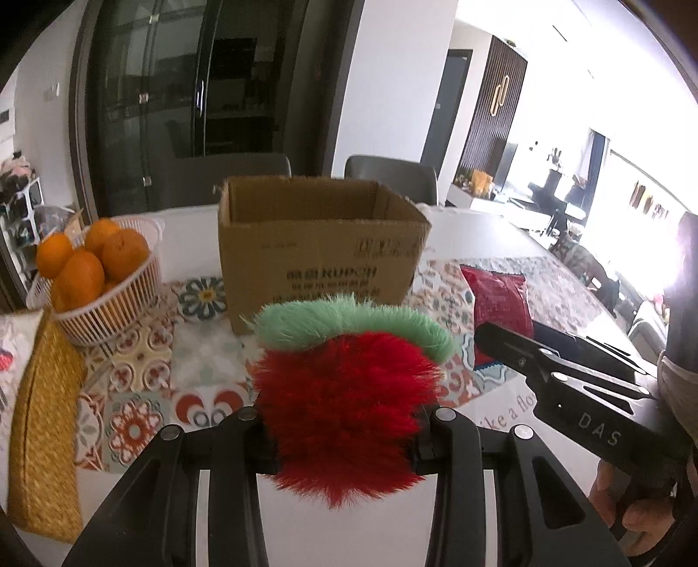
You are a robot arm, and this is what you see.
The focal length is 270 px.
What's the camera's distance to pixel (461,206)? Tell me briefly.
Maybe 259 centimetres.

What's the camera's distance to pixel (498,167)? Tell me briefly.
Maybe 263 centimetres.

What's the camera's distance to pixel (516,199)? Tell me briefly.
Maybe 297 centimetres.

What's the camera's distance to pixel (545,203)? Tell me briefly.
Maybe 308 centimetres.

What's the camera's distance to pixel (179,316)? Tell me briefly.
Maybe 32 centimetres.

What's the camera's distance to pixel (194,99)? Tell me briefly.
Maybe 93 centimetres.

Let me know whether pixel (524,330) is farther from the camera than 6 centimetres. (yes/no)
Yes.

